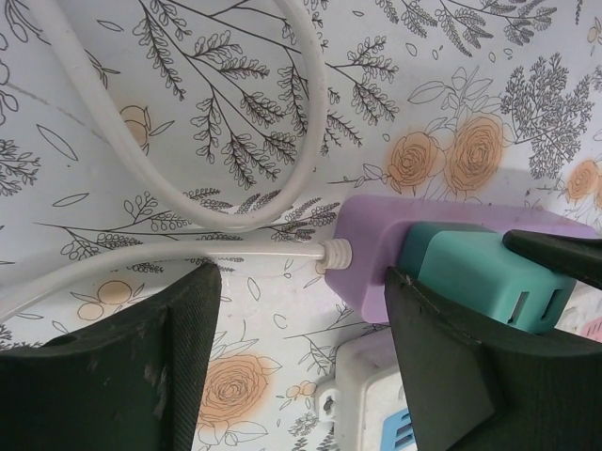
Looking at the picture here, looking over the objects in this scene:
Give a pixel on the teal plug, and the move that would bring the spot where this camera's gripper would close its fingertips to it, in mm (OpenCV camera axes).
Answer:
(480,282), offset (56, -1, -34)

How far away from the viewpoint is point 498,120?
7.42 inches

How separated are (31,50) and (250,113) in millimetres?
67

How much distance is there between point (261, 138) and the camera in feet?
0.460

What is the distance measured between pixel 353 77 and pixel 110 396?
13.3cm

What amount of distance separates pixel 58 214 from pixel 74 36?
56 millimetres

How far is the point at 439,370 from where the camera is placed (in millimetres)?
88

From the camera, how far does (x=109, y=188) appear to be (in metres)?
0.125

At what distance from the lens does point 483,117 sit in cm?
18.4

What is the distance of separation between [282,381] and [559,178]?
8.20 inches

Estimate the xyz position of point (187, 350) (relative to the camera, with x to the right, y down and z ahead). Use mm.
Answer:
(-31, 36, 105)

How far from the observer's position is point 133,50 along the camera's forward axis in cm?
11.3

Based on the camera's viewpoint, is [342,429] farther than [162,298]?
Yes

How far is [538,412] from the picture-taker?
5.6 centimetres

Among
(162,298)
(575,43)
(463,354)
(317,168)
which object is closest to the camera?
(463,354)

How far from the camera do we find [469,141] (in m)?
0.185

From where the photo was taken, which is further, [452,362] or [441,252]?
[441,252]

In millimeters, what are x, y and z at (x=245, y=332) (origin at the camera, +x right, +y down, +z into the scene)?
(-24, 49, 171)

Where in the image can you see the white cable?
(235, 222)
